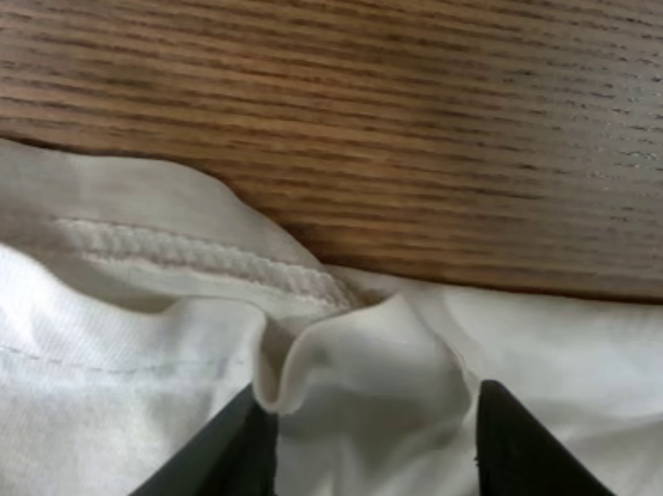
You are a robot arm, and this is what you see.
### which direction should the robot hand go, and how much, to face the white cloth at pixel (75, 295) straight on
[centimeters] Format: JSON Positive means right and down.
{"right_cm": -4.9, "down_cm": -2.0}

### Need depth of the white cloth from the camera. [centimeters] Format: JSON
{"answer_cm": 9.1}

